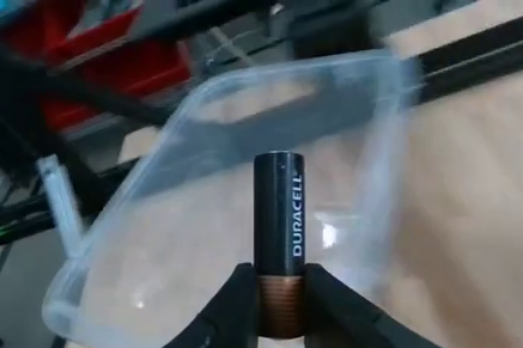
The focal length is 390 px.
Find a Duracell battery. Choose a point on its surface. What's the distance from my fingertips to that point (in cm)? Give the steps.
Where the fingertips would meet: pixel (282, 283), depth ≈ 10.9 cm
Duracell battery: pixel (278, 166), depth ≈ 10.4 cm
Forward = object depth − fingertip depth = 10.4 − 10.9 = -0.5 cm
Right of the fingertips ≈ -0.2 cm
Down from the fingertips ≈ -3.2 cm
Distance = √(forward² + right² + down²) = √((-0.5)² + (-0.2)² + (-3.2)²) = 3.2 cm
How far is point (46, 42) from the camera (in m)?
2.008
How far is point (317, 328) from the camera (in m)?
0.082
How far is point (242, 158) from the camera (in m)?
0.499
